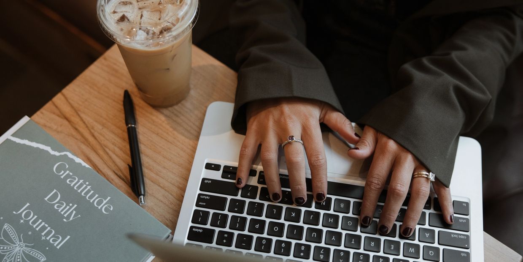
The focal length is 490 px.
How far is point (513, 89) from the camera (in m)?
0.74
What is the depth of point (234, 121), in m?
0.56
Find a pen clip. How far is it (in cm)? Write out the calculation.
Pixel: (133, 180)
Edge pixels: (129, 164), (136, 196)
Size in pixels = sqrt((136 - 129)^2 + (196 - 164)^2) = 33 px
Actual size: about 3.5 cm
Depth = focal length * actual size / size in pixels = 490 * 3.5 / 33 = 52.0 cm
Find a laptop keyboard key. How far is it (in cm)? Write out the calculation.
Pixel: (443, 225)
Edge pixels: (428, 219), (470, 226)
Size in pixels = sqrt((470 - 428)^2 + (226 - 219)^2) = 43 px
Actual size: about 4.3 cm
Depth = focal length * actual size / size in pixels = 490 * 4.3 / 43 = 49.0 cm
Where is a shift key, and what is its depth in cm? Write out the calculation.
Pixel: (218, 187)
Edge pixels: (200, 184), (239, 189)
Size in pixels = sqrt((239 - 200)^2 + (189 - 184)^2) = 39 px
Actual size: about 4.1 cm
Depth = focal length * actual size / size in pixels = 490 * 4.1 / 39 = 51.5 cm
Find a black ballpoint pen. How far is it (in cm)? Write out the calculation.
Pixel: (134, 150)
Edge pixels: (126, 90), (141, 204)
Size in pixels = sqrt((141 - 126)^2 + (204 - 90)^2) = 115 px
Actual size: about 12.6 cm
Depth = focal length * actual size / size in pixels = 490 * 12.6 / 115 = 53.7 cm
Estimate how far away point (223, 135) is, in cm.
55.7
